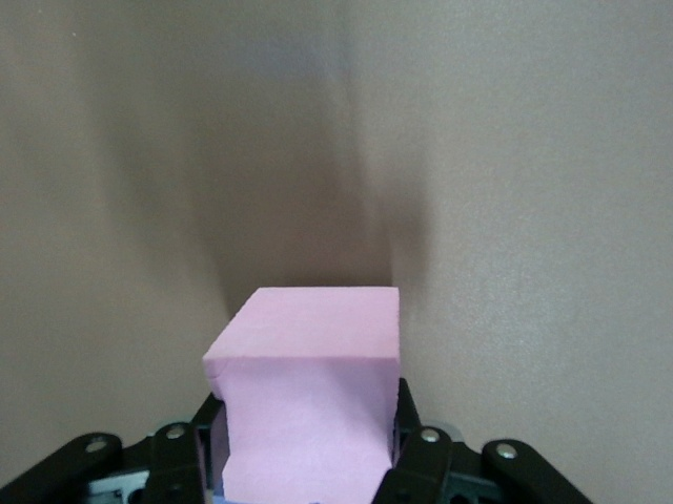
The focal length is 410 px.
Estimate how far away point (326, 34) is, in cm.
15.8
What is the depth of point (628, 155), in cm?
15.4
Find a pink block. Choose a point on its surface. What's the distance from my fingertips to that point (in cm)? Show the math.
Where the fingertips would meet: pixel (314, 410), depth: about 16.4 cm
Pink block: pixel (302, 368), depth: about 12.1 cm
Ahead = object depth - fingertip depth = 12.1 - 16.4 = -4.3 cm
Right of the fingertips: about -0.1 cm
Down from the fingertips: about -2.9 cm
Straight-line distance = sqrt(ahead^2 + right^2 + down^2) = sqrt((-4.3)^2 + (-0.1)^2 + (-2.9)^2) = 5.2 cm
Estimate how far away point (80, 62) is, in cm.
17.5
